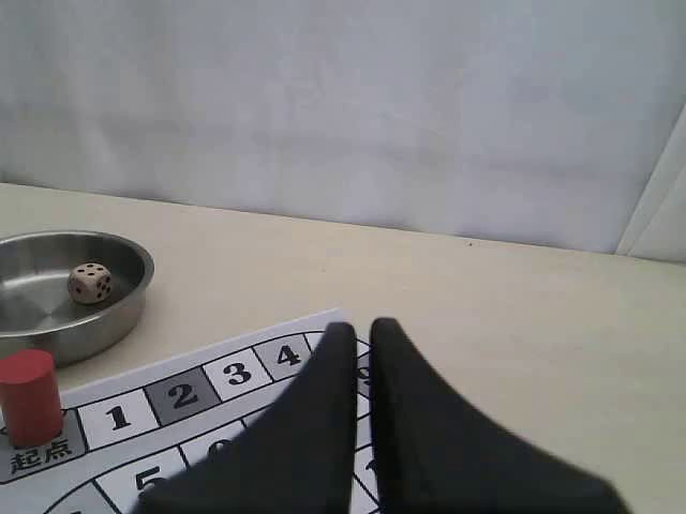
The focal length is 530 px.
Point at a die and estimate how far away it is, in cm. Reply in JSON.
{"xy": [90, 282], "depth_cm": 48.8}
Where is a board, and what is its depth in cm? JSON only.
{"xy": [161, 369], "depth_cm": 43.2}
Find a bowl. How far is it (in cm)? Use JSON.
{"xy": [127, 308], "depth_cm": 44.4}
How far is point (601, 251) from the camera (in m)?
0.710
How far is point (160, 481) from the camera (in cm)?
34.2
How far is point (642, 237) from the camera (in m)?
0.697
